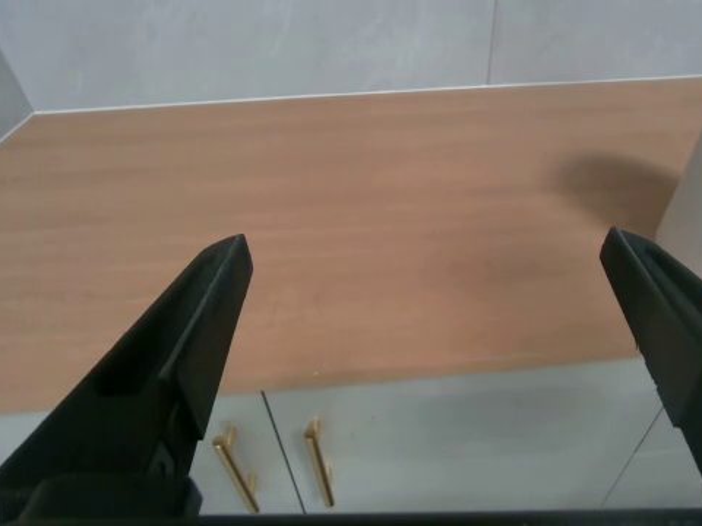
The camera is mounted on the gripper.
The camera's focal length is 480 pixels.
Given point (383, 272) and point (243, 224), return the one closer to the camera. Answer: point (383, 272)
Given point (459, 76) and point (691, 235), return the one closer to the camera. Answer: point (691, 235)
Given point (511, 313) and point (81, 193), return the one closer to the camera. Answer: point (511, 313)
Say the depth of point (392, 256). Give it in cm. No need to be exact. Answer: 48
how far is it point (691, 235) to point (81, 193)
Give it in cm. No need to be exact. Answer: 69
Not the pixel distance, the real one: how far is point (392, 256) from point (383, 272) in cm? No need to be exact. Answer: 3
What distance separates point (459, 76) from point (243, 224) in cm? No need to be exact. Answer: 52
